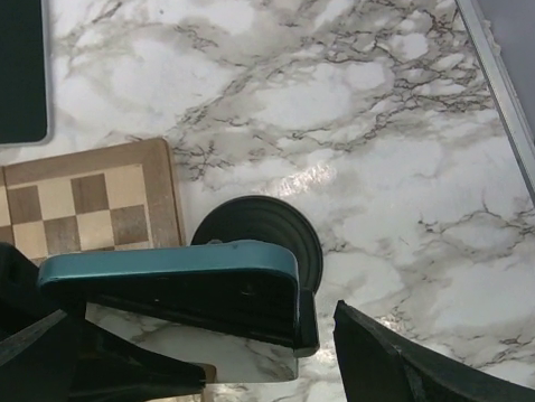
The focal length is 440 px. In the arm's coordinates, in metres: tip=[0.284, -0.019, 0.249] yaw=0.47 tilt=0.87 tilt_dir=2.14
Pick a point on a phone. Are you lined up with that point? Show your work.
Phone: at (9, 36)
Spot straight below the gripper: (249, 276)
Gap right in the picture ≈ -0.212 m
Gap up in the picture ≈ 0.215 m
Picture right, in the arm's axes = (cos(yaw), sin(yaw)) = (cos(0.47), sin(0.47)) = (0.892, 0.453)
Picture up, in the arm's axes = (-sin(yaw), cos(yaw)) = (-0.453, 0.892)
Move = gap right × picture right + gap up × picture up = -0.212 × (0.892, 0.453) + 0.215 × (-0.453, 0.892) = (-0.286, 0.096) m
New position = tip + move = (0.284, -0.019) + (-0.286, 0.096) = (-0.002, 0.077) m
Distance to move = √((-0.286)² + 0.096²) = 0.302 m
Lined up (within 0.02 m)? 0.302 ≥ 0.02, so no
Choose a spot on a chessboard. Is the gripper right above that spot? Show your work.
Chessboard: at (108, 198)
Spot straight below the gripper: (249, 276)
Gap right in the picture ≈ -0.116 m
Gap up in the picture ≈ 0.067 m
Picture right, in the arm's axes = (cos(yaw), sin(yaw)) = (cos(0.47), sin(0.47)) = (0.892, 0.453)
Picture up, in the arm's axes = (-sin(yaw), cos(yaw)) = (-0.453, 0.892)
Move = gap right × picture right + gap up × picture up = -0.116 × (0.892, 0.453) + 0.067 × (-0.453, 0.892) = (-0.134, 0.007) m
New position = tip + move = (0.284, -0.019) + (-0.134, 0.007) = (0.150, -0.012) m
Distance to move = √((-0.134)² + 0.007²) = 0.134 m
Lined up (within 0.02 m)? 0.134 ≥ 0.02, so no
